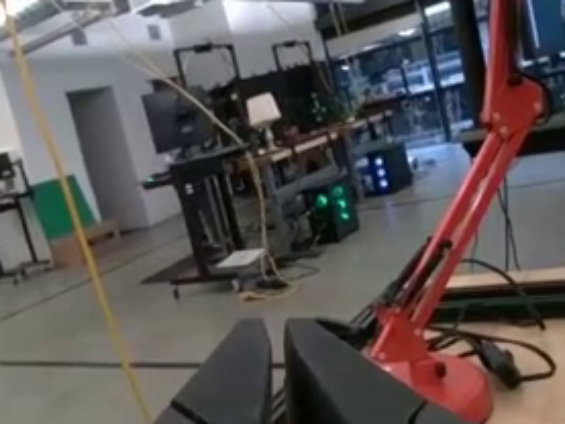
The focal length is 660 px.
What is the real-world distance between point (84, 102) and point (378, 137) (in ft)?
8.771

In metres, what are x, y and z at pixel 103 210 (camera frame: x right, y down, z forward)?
(-1.727, -0.008, 6.191)

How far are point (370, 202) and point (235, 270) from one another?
5.597 feet

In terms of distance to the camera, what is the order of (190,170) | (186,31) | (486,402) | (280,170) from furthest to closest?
(186,31)
(280,170)
(190,170)
(486,402)

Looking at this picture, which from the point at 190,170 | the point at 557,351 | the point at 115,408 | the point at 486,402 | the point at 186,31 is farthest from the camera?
the point at 186,31

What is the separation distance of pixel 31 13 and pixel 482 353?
575.5 cm

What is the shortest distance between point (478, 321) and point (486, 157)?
0.250 m

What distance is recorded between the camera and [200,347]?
3.578 m

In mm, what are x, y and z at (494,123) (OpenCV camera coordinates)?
(174, -73, 574)

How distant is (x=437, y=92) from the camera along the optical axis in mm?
5552

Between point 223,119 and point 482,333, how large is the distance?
4.427 metres

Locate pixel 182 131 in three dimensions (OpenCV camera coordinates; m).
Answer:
(-0.766, -0.608, 4.971)

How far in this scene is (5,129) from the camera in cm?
577.2

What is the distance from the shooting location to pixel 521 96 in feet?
1.886

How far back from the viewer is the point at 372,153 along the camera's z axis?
5.689 m

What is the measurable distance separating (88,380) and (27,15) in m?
3.552

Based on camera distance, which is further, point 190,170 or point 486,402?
point 190,170

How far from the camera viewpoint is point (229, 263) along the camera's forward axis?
4686 mm

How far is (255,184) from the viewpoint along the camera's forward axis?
4831 millimetres

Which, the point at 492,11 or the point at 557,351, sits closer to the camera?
the point at 492,11

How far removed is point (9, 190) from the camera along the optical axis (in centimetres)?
586.1

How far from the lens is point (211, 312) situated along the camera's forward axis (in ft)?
13.684
